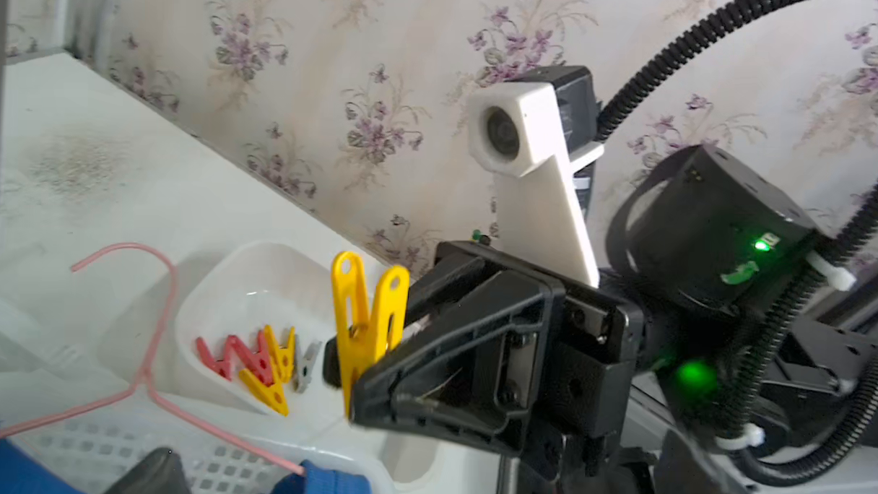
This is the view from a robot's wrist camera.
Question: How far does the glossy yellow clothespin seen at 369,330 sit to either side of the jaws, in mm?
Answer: 19 mm to the left

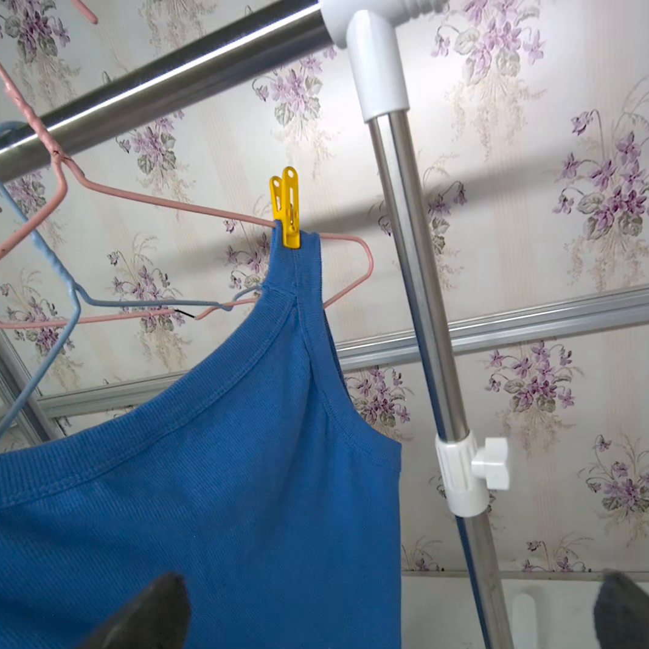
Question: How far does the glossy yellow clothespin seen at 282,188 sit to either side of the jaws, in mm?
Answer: 80 mm to the left

